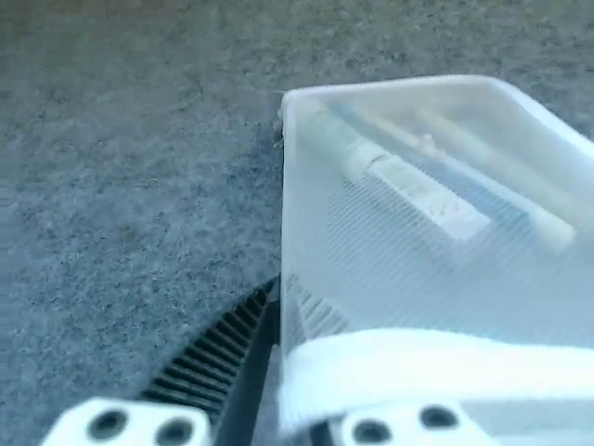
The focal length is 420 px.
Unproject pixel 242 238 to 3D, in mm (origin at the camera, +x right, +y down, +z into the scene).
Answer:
(-29, 8, 228)

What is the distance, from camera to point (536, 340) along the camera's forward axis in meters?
0.17

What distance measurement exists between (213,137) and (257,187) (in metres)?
0.05

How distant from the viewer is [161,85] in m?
0.29

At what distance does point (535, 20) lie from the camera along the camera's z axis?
263mm

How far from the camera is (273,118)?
26.0 cm

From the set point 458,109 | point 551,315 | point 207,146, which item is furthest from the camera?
point 207,146

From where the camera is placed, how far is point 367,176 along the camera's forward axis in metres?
0.21

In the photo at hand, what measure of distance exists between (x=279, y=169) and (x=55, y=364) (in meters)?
0.16

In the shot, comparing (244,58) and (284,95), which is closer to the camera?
(284,95)

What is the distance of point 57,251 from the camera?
24.3 cm

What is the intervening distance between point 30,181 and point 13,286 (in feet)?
0.23

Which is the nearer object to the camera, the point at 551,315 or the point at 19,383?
the point at 551,315

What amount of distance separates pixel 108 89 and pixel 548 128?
275 millimetres

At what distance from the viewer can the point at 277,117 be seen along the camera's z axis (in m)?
0.26

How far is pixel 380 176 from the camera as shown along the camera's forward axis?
21.3 centimetres

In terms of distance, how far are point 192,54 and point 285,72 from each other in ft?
0.23

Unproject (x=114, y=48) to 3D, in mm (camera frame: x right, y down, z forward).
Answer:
(-135, -129, 312)

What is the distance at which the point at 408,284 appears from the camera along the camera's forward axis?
0.19 meters

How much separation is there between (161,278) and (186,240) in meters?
0.02

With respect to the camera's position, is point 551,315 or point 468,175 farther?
point 468,175

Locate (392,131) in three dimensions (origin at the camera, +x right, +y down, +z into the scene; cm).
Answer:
(5.1, -4.9, 22.5)

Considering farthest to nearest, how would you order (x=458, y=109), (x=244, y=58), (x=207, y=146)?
(x=244, y=58) → (x=207, y=146) → (x=458, y=109)
